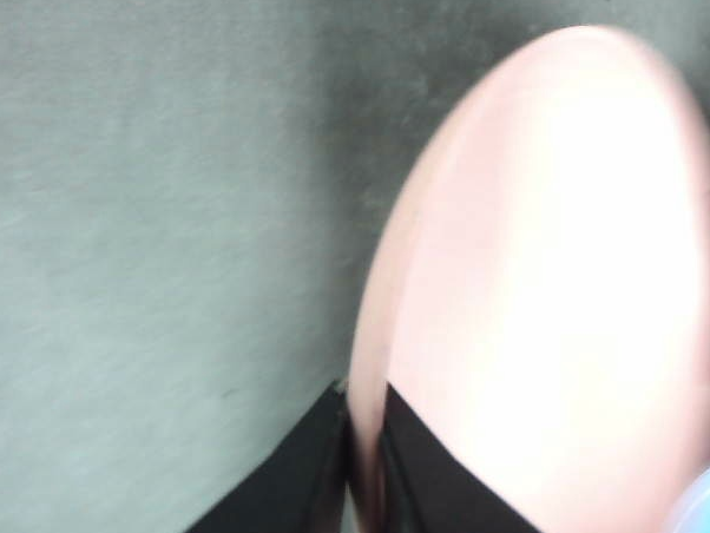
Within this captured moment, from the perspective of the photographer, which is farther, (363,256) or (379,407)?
(363,256)

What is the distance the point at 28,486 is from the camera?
325mm

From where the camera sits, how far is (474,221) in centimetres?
15.4

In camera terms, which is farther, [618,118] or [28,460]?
[28,460]

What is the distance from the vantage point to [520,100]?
0.521 feet

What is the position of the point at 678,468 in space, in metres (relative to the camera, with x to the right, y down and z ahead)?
(0.149, 0.093, 0.245)

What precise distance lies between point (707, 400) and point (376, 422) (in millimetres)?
232

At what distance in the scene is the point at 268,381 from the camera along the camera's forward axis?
327 mm

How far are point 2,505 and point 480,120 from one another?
1.167 ft

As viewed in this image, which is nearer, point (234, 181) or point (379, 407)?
point (379, 407)

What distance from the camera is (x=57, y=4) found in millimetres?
326

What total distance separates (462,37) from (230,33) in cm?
14.1

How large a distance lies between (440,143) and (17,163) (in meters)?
0.298

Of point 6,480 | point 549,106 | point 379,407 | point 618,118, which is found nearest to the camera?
point 379,407

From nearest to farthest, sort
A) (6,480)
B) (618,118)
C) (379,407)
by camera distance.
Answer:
(379,407), (618,118), (6,480)

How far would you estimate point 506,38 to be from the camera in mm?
329

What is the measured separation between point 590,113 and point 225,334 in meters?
0.234

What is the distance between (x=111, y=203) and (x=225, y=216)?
6.8 cm

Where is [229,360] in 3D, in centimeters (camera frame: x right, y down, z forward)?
(-7.6, 5.7, 32.7)

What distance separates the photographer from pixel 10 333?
0.325m

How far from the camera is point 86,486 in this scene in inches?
12.81

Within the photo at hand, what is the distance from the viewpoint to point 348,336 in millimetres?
328

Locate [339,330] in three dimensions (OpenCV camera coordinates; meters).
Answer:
(-0.010, 0.040, 0.328)
